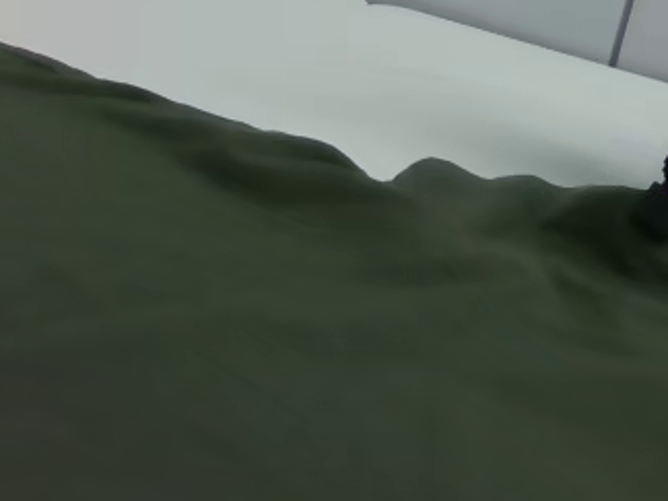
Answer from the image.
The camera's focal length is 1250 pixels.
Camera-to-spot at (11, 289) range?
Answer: 44.8cm
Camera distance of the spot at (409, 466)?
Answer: 39.4cm
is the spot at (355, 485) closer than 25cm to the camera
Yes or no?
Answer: no
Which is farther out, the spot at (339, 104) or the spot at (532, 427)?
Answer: the spot at (339, 104)
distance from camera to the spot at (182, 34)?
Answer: 77.3cm
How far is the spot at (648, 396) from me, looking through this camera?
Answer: 45.5cm
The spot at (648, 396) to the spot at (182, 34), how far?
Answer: 42.2cm
